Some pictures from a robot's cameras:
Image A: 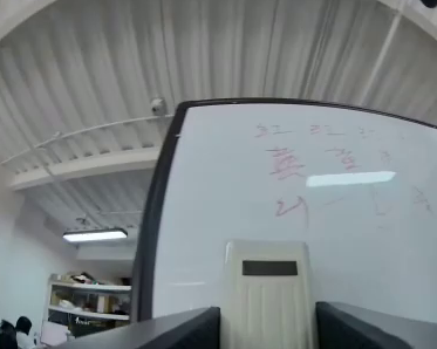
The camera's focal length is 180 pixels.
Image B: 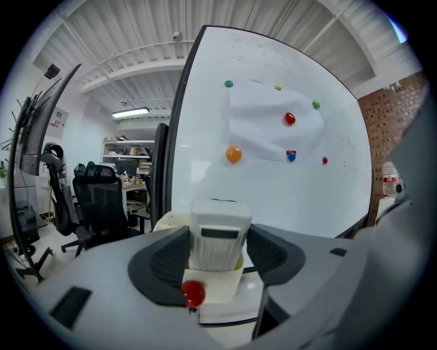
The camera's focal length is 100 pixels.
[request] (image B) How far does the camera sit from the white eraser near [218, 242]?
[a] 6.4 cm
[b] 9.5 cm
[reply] [b]
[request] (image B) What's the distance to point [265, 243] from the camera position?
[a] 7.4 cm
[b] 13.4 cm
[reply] [a]
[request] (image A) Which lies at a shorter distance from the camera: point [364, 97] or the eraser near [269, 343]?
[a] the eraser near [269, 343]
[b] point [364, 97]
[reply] [a]
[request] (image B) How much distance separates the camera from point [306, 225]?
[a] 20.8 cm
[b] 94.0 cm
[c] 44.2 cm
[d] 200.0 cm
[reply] [a]
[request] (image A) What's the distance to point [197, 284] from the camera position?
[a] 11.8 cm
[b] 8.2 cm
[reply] [a]
